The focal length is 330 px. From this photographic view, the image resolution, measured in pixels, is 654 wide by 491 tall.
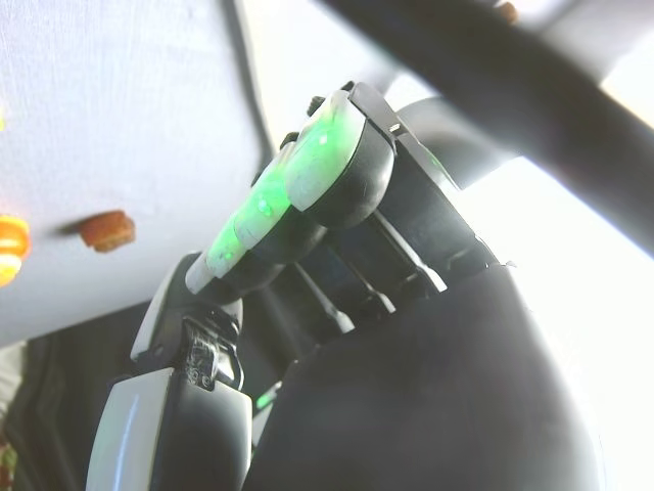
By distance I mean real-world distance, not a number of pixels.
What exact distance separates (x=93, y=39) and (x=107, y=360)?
670 millimetres

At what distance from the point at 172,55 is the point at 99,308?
560mm

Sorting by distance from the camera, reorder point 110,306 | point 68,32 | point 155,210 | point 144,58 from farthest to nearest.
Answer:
point 110,306
point 155,210
point 144,58
point 68,32

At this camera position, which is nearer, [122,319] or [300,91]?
[300,91]

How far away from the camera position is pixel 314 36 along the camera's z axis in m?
0.230

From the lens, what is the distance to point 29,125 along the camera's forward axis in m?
0.193

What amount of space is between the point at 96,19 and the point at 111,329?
0.651 m

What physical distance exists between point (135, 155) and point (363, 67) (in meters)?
0.203

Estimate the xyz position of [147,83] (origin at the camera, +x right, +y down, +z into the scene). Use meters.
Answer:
(-0.125, -0.108, 0.206)

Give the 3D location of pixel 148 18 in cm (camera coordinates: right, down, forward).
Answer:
(-10.3, -12.3, 17.0)

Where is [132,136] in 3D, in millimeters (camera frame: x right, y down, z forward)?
(-158, -87, 243)

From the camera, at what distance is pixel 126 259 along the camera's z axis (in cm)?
44.5

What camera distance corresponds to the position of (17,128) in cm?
19.1

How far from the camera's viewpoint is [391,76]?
319 millimetres

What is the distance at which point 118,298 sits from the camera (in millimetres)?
584

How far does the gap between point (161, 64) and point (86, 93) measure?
0.047 metres

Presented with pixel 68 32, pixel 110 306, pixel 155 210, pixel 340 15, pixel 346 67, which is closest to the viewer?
pixel 68 32

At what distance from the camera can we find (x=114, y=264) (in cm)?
44.3

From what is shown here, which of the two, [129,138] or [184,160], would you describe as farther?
[184,160]

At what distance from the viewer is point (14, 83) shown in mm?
166

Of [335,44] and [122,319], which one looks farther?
[122,319]

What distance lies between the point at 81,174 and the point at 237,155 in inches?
5.15

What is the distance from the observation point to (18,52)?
15.4cm
